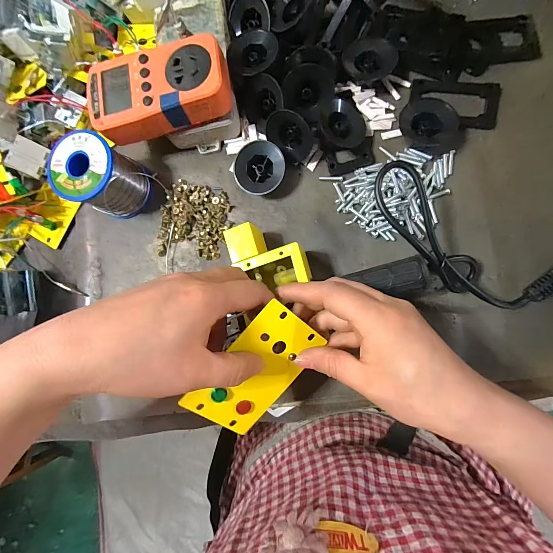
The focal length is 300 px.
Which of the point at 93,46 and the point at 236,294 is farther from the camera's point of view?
the point at 93,46

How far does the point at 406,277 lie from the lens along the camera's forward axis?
0.231m

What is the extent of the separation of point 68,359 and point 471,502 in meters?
0.275

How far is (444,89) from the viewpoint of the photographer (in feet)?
0.917

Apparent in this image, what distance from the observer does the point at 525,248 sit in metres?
0.257

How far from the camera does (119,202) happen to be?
0.300 meters

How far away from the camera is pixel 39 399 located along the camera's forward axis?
13.2 centimetres

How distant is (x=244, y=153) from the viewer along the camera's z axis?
0.922ft

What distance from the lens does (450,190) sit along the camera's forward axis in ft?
0.878

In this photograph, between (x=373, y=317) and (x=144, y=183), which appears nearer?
(x=373, y=317)

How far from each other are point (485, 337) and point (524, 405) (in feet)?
0.295

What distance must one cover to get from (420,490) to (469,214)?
232 millimetres

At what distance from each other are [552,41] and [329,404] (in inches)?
15.48

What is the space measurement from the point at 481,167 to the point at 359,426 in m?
0.276

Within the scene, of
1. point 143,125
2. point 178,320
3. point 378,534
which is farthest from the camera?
point 143,125

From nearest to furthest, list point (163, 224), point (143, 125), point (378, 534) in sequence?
point (378, 534) → point (143, 125) → point (163, 224)

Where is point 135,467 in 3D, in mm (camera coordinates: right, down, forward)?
(-520, 704, 1090)

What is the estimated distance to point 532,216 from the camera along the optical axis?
0.260 meters

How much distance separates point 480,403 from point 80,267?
0.374 meters

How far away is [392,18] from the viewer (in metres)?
0.288

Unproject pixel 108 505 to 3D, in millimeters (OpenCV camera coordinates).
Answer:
(-611, 835, 1076)

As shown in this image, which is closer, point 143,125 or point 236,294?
point 236,294

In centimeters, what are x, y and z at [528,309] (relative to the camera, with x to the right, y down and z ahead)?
(21.6, 2.8, 25.3)
